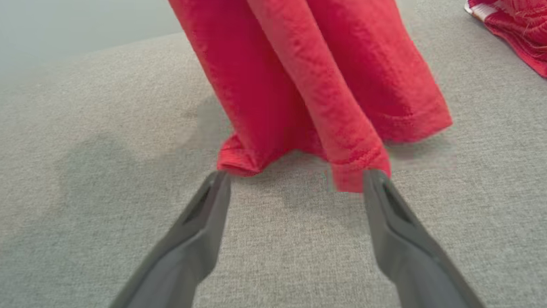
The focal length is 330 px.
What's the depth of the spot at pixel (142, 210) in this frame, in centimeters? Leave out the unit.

21.5

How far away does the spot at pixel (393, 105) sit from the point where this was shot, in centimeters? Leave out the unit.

18.8

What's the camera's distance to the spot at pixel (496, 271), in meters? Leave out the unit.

0.148

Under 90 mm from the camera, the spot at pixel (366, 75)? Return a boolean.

False

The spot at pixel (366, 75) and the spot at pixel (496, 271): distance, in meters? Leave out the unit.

0.116

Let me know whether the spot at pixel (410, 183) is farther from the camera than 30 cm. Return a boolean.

False

